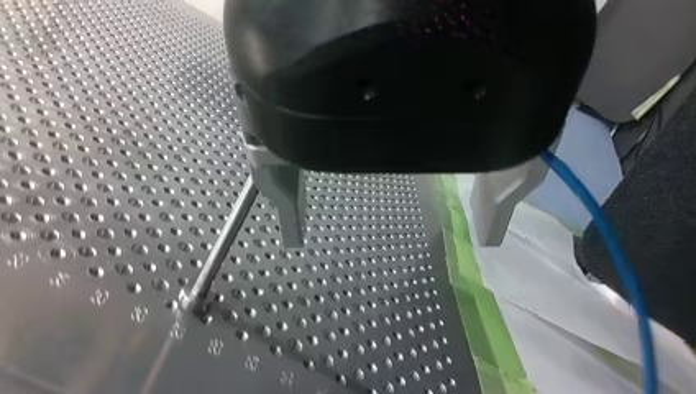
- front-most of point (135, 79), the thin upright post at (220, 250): the thin upright post at (220, 250)
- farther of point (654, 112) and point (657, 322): point (654, 112)
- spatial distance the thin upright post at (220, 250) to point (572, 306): 466mm
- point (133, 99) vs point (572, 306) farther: point (572, 306)
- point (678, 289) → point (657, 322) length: 56mm
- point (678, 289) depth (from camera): 708mm
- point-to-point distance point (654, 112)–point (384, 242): 1054mm
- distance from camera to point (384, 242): 448mm
